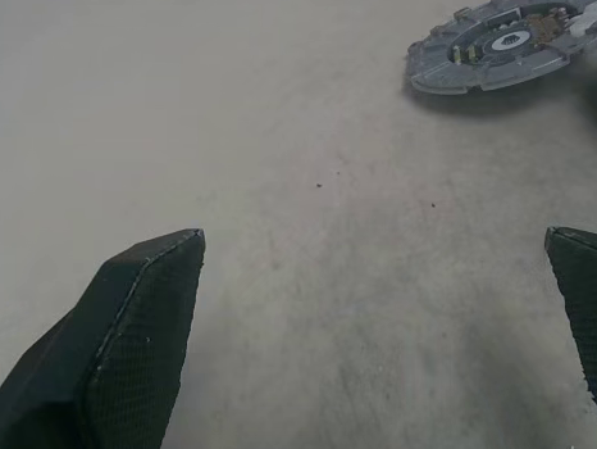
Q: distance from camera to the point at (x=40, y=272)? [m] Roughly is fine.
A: 0.20 m.
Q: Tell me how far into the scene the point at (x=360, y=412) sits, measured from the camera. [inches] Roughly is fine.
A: 5 in.
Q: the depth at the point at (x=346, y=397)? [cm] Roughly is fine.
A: 13 cm.
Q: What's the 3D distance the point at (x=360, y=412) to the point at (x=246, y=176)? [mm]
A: 110 mm.
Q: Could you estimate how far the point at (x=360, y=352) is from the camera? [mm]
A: 139 mm.
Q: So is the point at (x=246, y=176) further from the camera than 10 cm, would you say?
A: Yes.
